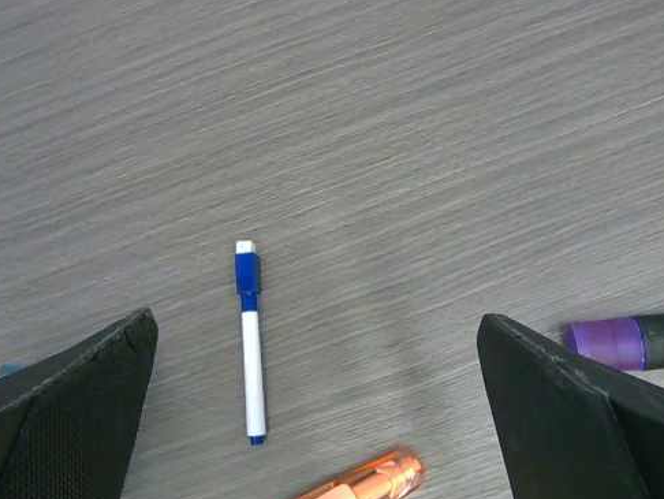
Operator: For my depth test, please say which of pixel (589, 451) and the thin blue-capped pen located at (252, 364) is the farther object.
Robot: That would be the thin blue-capped pen located at (252, 364).
Operator: Tell which is farther away: pixel (394, 328) or pixel (544, 390).
Robot: pixel (394, 328)
Operator: Say whether pixel (507, 443) is located less than 0.07 m from the camera that shot this.
Robot: no
Operator: Please report the distance between the lens and pixel (459, 263). In metres, please.
Robot: About 0.298 m.
Operator: Distance between the thin blue-capped pen located at (252, 364) and pixel (459, 263) please
In metres, please.
Robot: Close to 0.127 m.
Operator: What is the Euclidean distance between pixel (589, 451) and pixel (394, 328) in metres?
Robot: Estimated: 0.204 m.
Operator: How far off is pixel (242, 384) from whoever took this picture in metres?
Robot: Approximately 0.296 m.
Operator: I'd like to know the distance between pixel (242, 384) and pixel (488, 7). In metres, please.
Robot: I get 0.273 m.
